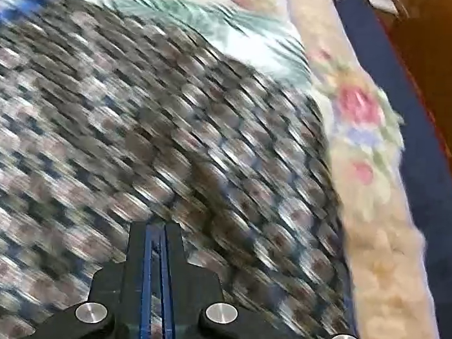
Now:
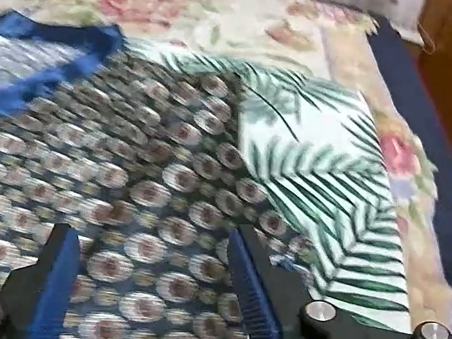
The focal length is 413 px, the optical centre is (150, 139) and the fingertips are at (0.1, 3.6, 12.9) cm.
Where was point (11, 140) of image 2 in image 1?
out of view
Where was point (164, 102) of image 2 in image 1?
[93, 31]
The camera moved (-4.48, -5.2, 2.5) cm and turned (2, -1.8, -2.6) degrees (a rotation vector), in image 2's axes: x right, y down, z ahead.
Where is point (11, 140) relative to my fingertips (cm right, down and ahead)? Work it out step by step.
Match in image 1: out of view, so can't triangulate
Depth ≈ 27.7 cm
Right of the camera ≈ -9.7 cm
Down from the camera ≈ 0.1 cm
From the fingertips = (right, down, depth) − fingertips = (-9.7, 0.1, 27.7) − (0.1, 3.6, 12.9) = (-9.8, -3.5, 14.8) cm
Between the fingers? no
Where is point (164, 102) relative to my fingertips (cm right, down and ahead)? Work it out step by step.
Match in image 1: (93, 31)
Lens distortion: small
With the camera's turn undone = (93, 31) rotated by (-2, 1.8, 2.6) degrees = (111, 44)
Disparity in y = 44 − 102 = -58 px
Pixels from centre = 44 − 139 = -95 px
Depth = (focal length × move down − pixels from centre × move ahead) ÷ disparity = (413 × (-5.2) − (-95) × 2.5) ÷ (-58) = (-2147.6 − (-237.5)) ÷ (-58) = -1910.1 ÷ (-58) = 32.9 cm
Right of the camera = (x − centre x) × depth ÷ focal length = (164 − 150) × 32.9 ÷ 413 = 1.1 cm
Down from the camera = (y − centre y) × depth ÷ focal length = (102 − 139) × 32.9 ÷ 413 = -2.9 cm
From the fingertips = (right, down, depth) − fingertips = (1.1, -2.9, 32.9) − (0.1, 3.6, 12.9) = (1.0, -6.5, 20.0) cm
Between the fingers? no
